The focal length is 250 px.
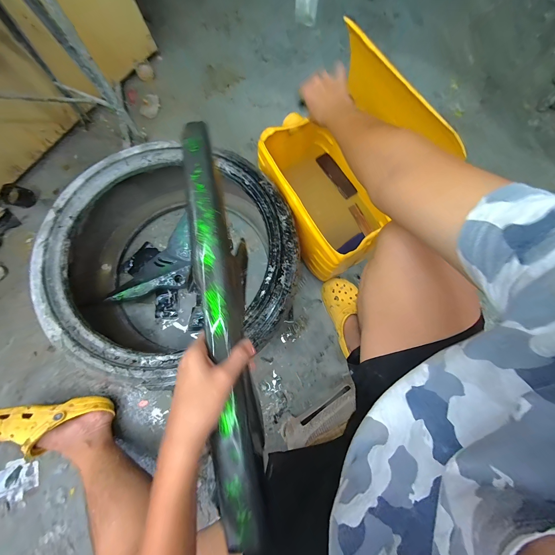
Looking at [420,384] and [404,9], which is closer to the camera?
[420,384]

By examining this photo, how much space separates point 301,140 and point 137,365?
69.6cm

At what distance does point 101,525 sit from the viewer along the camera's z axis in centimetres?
44.4

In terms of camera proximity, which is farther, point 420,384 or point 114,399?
point 114,399

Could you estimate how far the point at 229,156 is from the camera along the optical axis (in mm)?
621

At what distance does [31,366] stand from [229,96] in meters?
1.103

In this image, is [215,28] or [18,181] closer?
[18,181]

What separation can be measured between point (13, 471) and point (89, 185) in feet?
2.432

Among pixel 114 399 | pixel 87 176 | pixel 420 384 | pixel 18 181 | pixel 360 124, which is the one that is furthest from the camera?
pixel 18 181

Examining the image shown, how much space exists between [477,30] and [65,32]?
1.554 meters

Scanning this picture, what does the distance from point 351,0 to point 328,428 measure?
5.843ft

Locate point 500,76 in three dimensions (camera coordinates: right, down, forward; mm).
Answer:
(946, -854, 1061)

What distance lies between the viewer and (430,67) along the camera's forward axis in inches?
42.53

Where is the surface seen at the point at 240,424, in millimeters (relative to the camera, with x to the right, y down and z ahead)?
(-41, 166, 282)

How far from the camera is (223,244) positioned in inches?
13.61

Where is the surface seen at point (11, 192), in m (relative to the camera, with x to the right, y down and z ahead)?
(-0.832, -0.266, 0.783)

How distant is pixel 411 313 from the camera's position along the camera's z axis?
1.084 feet

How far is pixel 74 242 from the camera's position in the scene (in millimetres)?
682

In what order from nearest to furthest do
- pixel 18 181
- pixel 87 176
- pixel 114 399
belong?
pixel 87 176
pixel 114 399
pixel 18 181

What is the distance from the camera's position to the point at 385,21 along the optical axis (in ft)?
3.705

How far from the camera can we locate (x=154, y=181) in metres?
0.755

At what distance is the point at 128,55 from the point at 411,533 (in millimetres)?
1400

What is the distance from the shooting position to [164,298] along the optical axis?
75.2 centimetres
